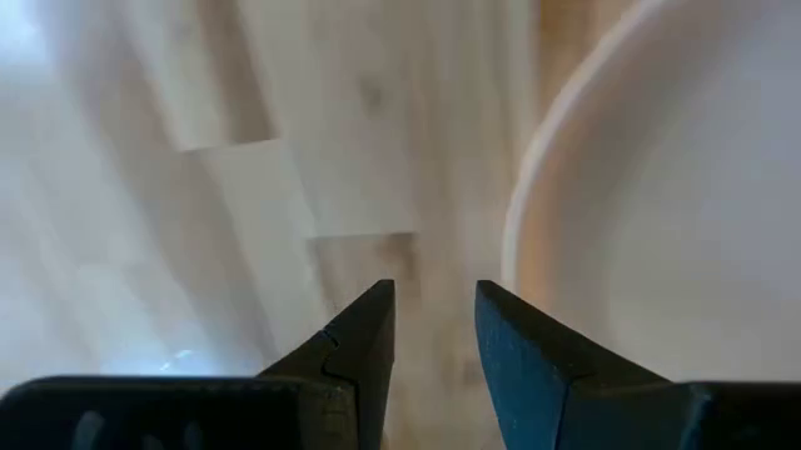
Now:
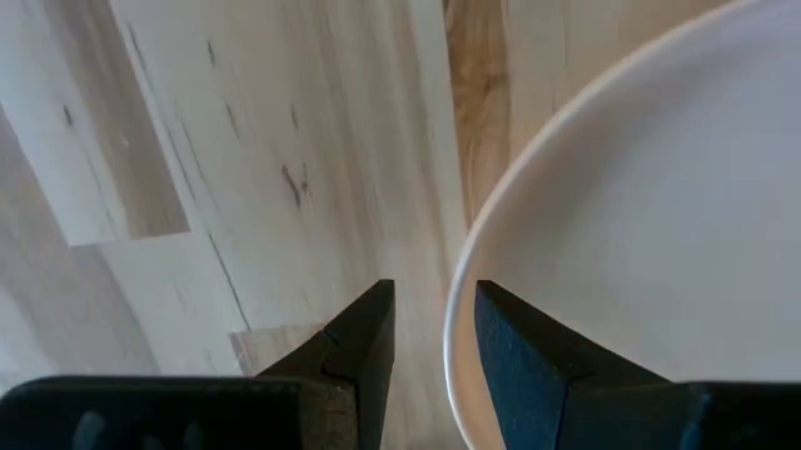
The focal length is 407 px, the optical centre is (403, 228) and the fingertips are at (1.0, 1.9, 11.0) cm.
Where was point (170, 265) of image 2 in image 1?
[260, 171]
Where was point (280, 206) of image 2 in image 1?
[359, 117]
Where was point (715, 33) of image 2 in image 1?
out of view
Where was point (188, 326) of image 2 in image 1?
[272, 231]
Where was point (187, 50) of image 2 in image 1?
out of view
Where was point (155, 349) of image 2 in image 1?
[245, 247]
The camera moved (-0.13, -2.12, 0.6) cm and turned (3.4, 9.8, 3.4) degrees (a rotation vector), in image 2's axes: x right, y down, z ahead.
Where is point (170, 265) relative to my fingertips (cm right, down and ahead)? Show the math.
Match in image 1: (260, 171)
Lens distortion: small
With the camera's turn undone = (260, 171) rotated by (-3.4, -9.8, -3.4) degrees = (174, 203)
Parallax in y = 203 - 265 = -62 px
Pixels from centre = 203 - 228 = -25 px
Depth = (focal length × move down - pixels from centre × move ahead) / parallax = (407 × (-2.12) - (-25) × 0.6) / (-62) = (-862.84 - (-15)) / (-62) = -847.84 / (-62) = 13.7 cm
Right of the camera = (x - centre x) × depth / focal length = (170 - 403) × 13.7 / 407 = -7.8 cm
Down from the camera = (y - centre y) × depth / focal length = (265 - 228) × 13.7 / 407 = 1.2 cm
Offset = (right, down, depth) - fingertips = (-7.8, 1.2, 13.7) - (1.0, 1.9, 11.0) = (-8.8, -0.7, 2.7) cm
Between the fingers? no
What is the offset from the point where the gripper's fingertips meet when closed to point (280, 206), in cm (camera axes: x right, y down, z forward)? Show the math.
Match in image 1: (359, 117)
Lens distortion: small
With the camera's turn undone = (359, 117) rotated by (-3.4, -9.8, -3.4) degrees = (282, 144)
Parallax in y = 144 - 206 = -62 px
Pixels from centre = 144 - 228 = -84 px
Depth = (focal length × move down - pixels from centre × move ahead) / parallax = (407 × (-2.12) - (-84) × 0.6) / (-62) = (-862.84 - (-50.4)) / (-62) = -812.44 / (-62) = 13.1 cm
Right of the camera = (x - centre x) × depth / focal length = (280 - 403) × 13.1 / 407 = -4.0 cm
Down from the camera = (y - centre y) × depth / focal length = (206 - 228) × 13.1 / 407 = -0.7 cm
Offset = (right, down, depth) - fingertips = (-4.0, -0.7, 13.1) - (1.0, 1.9, 11.0) = (-5.0, -2.6, 2.1) cm
Between the fingers? no
